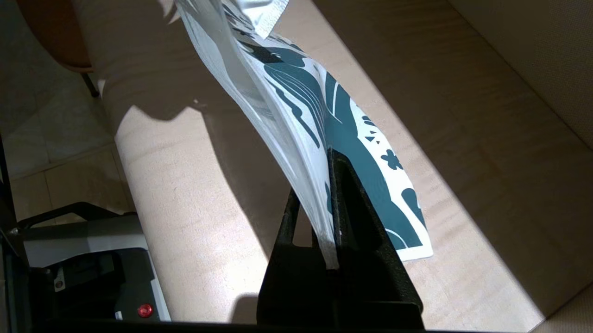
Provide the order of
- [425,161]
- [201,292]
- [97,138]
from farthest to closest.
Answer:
[97,138] → [425,161] → [201,292]

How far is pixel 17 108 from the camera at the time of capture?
3.369 ft

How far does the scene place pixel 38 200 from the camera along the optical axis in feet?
2.957

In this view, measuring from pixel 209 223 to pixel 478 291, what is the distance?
181 mm

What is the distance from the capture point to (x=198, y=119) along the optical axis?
22.3 centimetres

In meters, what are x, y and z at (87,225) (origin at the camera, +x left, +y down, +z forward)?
(0.479, 0.129, 0.659)

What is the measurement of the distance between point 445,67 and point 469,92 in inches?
1.29

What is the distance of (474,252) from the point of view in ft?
0.676

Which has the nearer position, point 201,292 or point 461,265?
point 201,292

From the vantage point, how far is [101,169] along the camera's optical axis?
96.8 cm

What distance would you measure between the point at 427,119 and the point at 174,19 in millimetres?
238

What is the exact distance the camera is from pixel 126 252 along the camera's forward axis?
0.650m

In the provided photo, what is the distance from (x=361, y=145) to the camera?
0.490ft

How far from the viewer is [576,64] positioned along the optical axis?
248 mm

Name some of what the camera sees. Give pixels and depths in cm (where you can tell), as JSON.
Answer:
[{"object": "pouch", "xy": [296, 101]}, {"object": "red light", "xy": [145, 311], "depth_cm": 59.6}]

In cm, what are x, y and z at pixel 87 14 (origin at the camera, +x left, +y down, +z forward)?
(18.9, -13.6, 26.1)

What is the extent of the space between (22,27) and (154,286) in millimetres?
1277

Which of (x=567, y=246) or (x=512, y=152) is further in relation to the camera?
(x=512, y=152)
